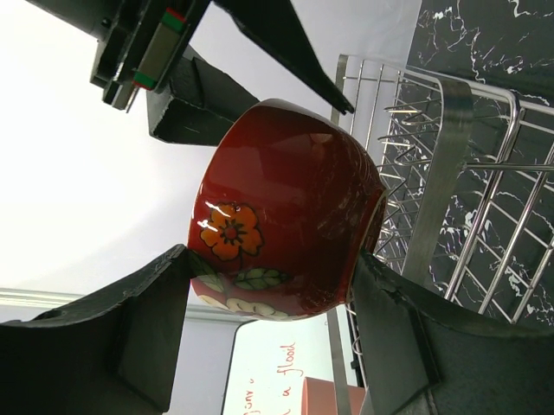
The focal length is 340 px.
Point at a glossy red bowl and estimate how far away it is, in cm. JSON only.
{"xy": [291, 202], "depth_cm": 12.7}
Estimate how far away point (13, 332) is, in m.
0.047
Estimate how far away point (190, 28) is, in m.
0.116
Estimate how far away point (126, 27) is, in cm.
11.7
